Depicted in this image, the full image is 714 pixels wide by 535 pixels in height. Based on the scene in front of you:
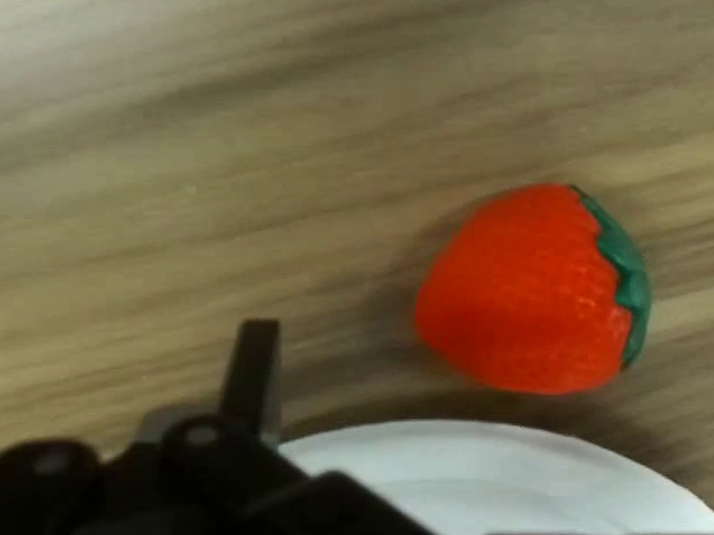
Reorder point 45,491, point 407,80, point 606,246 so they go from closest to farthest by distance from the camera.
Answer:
point 45,491
point 606,246
point 407,80

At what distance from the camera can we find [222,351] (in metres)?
0.212

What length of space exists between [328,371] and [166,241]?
52 mm

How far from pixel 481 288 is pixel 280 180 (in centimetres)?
5.5

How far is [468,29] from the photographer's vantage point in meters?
0.189

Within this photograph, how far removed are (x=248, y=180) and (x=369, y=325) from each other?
0.155 ft

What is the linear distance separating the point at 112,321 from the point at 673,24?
0.491 ft

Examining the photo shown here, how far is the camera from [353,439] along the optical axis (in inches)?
7.93

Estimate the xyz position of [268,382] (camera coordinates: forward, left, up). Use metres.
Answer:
(0.131, 0.014, -0.018)

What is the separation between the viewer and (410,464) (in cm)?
20.4

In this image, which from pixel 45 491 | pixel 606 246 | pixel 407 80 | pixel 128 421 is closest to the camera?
pixel 45 491

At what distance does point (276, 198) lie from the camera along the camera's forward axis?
200 mm

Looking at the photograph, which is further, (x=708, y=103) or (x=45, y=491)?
(x=708, y=103)

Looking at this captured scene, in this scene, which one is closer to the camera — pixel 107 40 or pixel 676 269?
pixel 107 40

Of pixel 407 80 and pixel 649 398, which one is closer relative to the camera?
pixel 407 80

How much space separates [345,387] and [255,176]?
0.059 meters

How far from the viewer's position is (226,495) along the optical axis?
0.102 meters

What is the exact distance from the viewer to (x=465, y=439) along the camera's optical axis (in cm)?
20.2

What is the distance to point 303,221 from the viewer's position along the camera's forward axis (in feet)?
0.662

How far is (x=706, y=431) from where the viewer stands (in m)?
0.228

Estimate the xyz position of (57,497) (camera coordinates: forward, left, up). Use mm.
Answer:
(100, 35, -27)

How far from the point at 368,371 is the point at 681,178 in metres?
0.090

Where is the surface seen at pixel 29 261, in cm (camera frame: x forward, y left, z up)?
(20.1, 7.8, 0.2)
